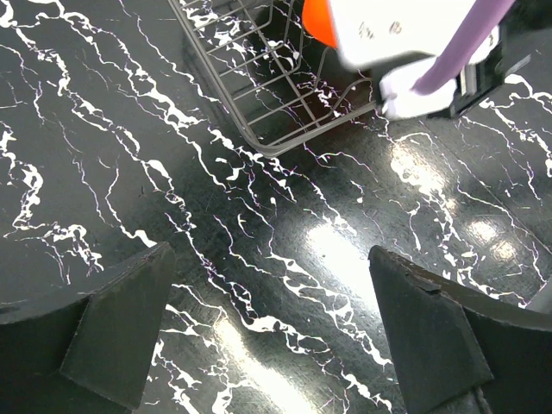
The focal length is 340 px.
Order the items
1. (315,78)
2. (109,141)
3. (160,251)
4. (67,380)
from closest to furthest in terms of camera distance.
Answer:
(67,380) < (160,251) < (109,141) < (315,78)

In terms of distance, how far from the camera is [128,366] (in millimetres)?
97

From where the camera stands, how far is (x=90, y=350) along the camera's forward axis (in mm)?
74

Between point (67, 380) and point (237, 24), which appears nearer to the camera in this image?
point (67, 380)

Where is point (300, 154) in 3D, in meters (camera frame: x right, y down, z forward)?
(0.025, -0.058, 0.354)

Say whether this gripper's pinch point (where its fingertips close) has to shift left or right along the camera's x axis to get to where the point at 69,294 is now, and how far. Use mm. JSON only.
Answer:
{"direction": "left", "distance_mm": 49}

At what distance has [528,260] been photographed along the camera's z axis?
34.9 centimetres

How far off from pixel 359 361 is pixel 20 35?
0.490m

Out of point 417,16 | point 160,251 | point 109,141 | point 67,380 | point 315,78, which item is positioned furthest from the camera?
point 315,78

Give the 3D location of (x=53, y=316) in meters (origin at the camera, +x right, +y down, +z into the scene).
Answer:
(-0.042, 0.020, 0.063)

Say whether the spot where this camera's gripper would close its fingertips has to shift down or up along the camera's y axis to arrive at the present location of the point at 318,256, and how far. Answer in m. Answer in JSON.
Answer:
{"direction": "down", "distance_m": 0.027}

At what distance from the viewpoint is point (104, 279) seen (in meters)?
0.093

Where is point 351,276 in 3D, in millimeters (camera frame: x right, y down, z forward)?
(30, 27, 136)

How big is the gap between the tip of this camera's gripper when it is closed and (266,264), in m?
0.187

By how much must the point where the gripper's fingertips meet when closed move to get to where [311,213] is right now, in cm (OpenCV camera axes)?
(3.7, -1.6, 19.5)

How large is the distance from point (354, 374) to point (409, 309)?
0.273 metres

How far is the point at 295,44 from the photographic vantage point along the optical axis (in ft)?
1.230

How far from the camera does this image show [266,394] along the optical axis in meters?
0.313

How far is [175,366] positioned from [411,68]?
1.025 feet

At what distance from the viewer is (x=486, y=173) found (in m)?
0.362

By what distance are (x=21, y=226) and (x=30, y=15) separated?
231 mm

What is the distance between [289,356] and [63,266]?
23.5cm

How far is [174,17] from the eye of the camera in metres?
0.373

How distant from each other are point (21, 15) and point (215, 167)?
27.3cm

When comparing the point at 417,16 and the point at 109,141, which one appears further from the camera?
the point at 109,141

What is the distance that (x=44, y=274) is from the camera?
32.0cm

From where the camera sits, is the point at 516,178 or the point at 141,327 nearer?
the point at 141,327
